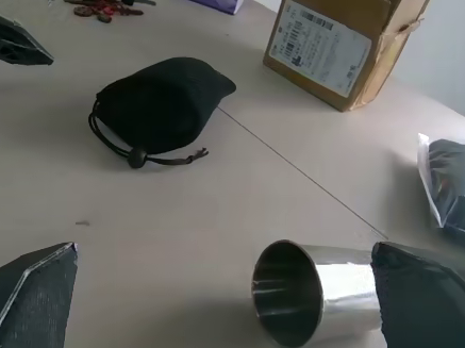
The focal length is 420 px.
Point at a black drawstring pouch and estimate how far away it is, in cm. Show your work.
Location: (159, 109)
Edges: (105, 87), (203, 129)
Size in the image = √((203 - 105)² + (129 - 87)²) = 107 px
True size ≈ 8.5 cm
Distance = focal length × true size / size in the image = 420 × 8.5 / 107 = 33.4 cm
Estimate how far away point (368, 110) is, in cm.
51.5
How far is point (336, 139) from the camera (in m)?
0.439
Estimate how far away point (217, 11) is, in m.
0.674
